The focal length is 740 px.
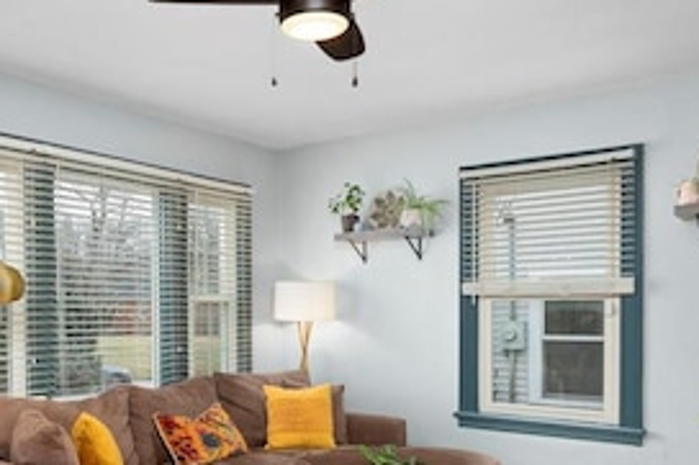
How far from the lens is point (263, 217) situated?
18.7ft

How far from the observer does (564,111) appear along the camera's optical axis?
4.85 m

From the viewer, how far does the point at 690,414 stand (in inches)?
172

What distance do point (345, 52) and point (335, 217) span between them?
270cm

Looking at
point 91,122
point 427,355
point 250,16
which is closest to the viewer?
point 250,16

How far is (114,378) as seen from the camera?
13.9ft

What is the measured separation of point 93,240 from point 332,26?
2236mm

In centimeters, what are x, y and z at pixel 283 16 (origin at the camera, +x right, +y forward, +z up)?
(-24, 259, 70)

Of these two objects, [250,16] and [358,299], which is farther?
[358,299]

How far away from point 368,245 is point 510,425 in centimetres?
154

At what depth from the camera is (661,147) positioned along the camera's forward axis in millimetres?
4591

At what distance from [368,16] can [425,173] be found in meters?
1.96

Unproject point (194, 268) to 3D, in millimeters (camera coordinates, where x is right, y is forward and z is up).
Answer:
(-1066, 4963, -246)

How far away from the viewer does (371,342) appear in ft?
17.5

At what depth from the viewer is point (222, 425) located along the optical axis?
13.3 ft

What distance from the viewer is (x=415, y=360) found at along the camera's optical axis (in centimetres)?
513

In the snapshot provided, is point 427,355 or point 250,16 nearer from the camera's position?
point 250,16

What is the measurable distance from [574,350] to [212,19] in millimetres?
2897

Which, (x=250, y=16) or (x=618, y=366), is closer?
(x=250, y=16)

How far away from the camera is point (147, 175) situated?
4597 millimetres

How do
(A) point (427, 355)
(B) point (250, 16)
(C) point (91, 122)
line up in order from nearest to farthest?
(B) point (250, 16)
(C) point (91, 122)
(A) point (427, 355)

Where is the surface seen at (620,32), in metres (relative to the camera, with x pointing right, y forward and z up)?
(1.16, 3.80, 0.86)

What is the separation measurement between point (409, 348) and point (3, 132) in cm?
295
